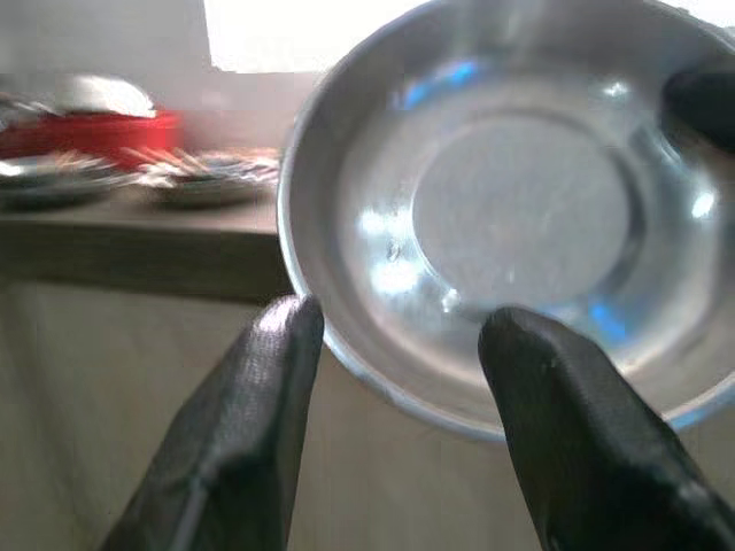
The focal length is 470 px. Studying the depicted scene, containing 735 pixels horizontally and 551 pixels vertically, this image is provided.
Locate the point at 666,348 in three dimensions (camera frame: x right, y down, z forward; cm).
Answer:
(9.4, 2.4, 14.7)

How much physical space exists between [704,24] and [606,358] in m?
0.14

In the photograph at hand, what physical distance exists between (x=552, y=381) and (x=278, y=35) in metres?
1.08

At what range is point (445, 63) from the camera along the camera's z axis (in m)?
0.18

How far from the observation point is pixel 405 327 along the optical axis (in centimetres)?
16.7

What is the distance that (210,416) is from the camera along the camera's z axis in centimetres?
6.0

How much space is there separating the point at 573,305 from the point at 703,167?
6.5cm

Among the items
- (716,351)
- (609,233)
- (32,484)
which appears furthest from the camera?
(32,484)

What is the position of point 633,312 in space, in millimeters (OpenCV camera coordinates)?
(89, 13, 158)

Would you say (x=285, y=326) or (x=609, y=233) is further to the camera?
(x=609, y=233)

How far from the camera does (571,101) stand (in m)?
0.18

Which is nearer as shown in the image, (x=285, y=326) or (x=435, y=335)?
(x=285, y=326)

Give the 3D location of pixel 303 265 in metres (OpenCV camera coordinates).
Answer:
(-0.023, -0.003, 0.162)

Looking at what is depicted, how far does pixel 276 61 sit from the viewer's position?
1007 mm

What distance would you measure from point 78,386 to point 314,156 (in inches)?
32.25

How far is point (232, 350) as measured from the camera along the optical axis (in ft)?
0.24

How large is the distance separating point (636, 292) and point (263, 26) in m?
1.04

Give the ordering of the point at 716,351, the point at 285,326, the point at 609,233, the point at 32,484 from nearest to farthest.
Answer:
the point at 285,326, the point at 716,351, the point at 609,233, the point at 32,484

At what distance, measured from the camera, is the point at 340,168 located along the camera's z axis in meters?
0.18

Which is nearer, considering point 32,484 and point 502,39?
point 502,39

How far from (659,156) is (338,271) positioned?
0.12 metres

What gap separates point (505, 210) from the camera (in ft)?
0.57

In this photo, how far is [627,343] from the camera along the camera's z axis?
6.06 inches
